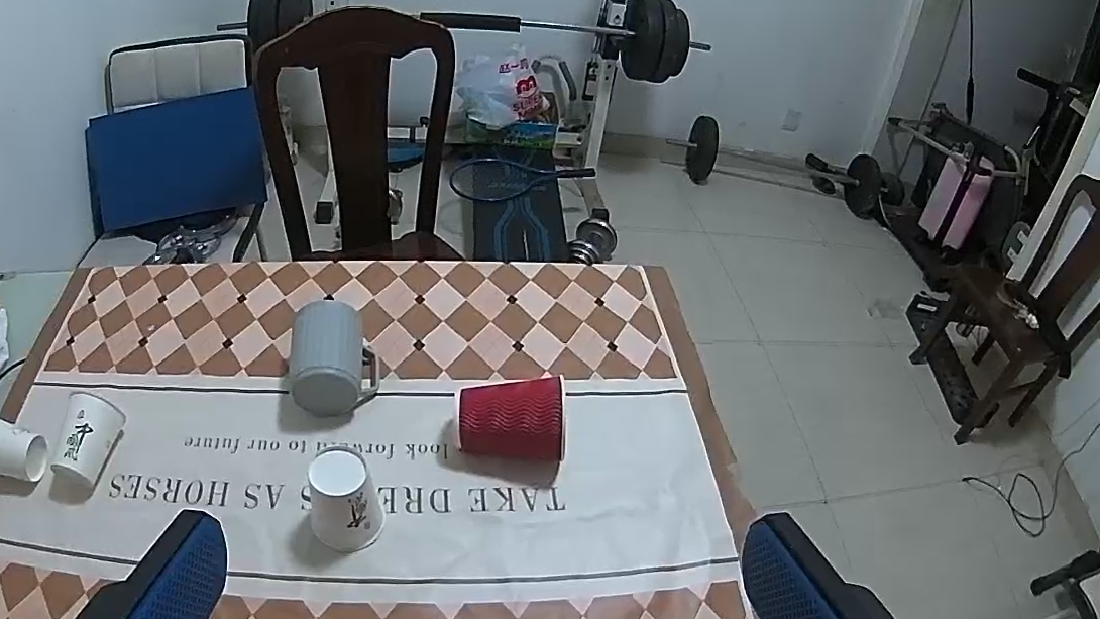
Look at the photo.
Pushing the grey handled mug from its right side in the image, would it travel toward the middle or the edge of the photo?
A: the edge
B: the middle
A

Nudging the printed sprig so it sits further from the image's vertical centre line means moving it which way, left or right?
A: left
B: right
A

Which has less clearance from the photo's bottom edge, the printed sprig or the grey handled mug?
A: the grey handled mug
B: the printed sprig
B

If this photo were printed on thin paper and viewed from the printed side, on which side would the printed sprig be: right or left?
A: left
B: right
A

